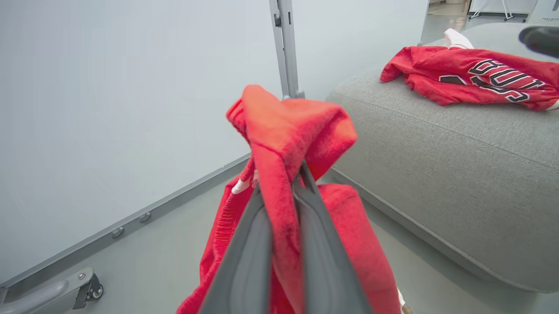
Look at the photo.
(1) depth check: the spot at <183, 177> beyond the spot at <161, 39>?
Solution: Yes
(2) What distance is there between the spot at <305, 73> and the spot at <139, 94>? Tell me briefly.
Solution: Just about 531 mm.
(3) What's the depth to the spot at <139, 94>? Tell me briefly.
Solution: Looks like 502 mm.
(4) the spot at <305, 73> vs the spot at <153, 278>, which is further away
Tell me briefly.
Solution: I'd go with the spot at <305, 73>.
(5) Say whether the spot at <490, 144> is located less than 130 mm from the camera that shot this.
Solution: No
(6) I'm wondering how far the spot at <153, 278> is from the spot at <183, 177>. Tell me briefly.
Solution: I get 277 mm.
